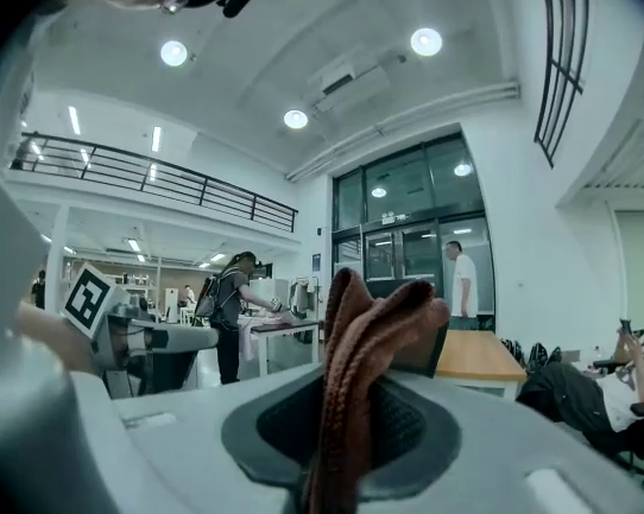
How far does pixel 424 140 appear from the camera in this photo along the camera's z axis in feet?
10.68

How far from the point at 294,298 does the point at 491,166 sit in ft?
15.44

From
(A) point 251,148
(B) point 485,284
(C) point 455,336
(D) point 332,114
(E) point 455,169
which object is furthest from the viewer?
(A) point 251,148

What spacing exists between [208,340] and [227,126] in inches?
201.52

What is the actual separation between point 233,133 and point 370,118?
10.537 ft

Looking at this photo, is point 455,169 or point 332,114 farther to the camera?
point 332,114

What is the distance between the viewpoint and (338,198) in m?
4.78

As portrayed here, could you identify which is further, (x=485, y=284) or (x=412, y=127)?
(x=412, y=127)

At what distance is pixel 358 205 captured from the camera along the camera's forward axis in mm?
4285

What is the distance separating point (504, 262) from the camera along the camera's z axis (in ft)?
6.10

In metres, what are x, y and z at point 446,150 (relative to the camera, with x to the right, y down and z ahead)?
(2.477, -2.316, 2.989)

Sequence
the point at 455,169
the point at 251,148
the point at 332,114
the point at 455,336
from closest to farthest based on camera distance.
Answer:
the point at 455,336, the point at 455,169, the point at 332,114, the point at 251,148

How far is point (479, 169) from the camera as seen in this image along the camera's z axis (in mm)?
2261

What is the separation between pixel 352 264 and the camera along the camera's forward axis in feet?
13.45

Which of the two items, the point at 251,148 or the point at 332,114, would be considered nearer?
the point at 332,114

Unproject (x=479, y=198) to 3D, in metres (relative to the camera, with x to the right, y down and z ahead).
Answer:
(2.649, -1.093, 2.384)

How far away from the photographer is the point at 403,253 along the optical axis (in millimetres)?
3260

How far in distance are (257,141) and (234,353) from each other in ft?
15.74

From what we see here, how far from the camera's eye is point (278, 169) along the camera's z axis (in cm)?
496.5

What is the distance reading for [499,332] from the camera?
5.647 feet

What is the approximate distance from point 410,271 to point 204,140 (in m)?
5.36

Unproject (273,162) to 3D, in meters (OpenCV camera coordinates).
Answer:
(-1.377, -2.657, 4.829)

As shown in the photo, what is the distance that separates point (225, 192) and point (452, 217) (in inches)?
185.55
